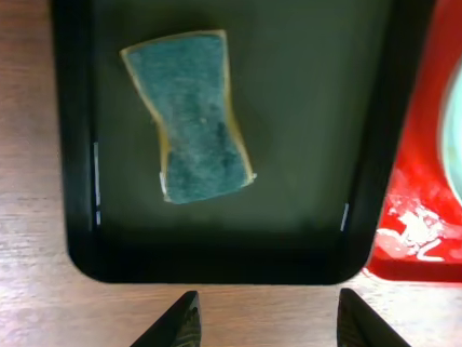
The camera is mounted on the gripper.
Splitting the image down the middle, would the right piece hold more or less of the tray @ <325, 49> than the left piece? -> More
Would the tray @ <325, 49> get closer to the centre if the camera's view shifted left? -> No
From the wrist camera's view, on which side of the gripper, left or right, could another object sit while sharing the sponge's side? -> Left
